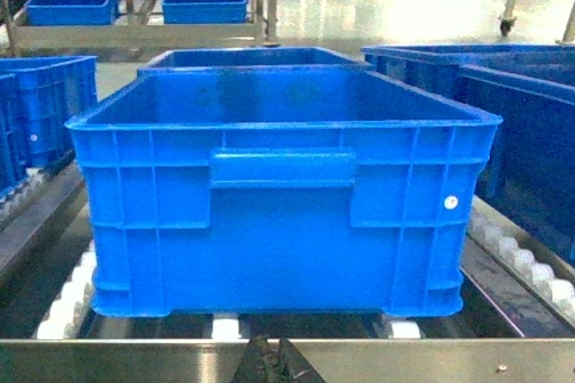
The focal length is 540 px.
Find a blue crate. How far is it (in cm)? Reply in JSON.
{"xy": [282, 189], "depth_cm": 39.9}
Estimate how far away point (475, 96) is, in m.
0.747
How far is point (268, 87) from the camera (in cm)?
78.4
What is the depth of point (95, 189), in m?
0.409
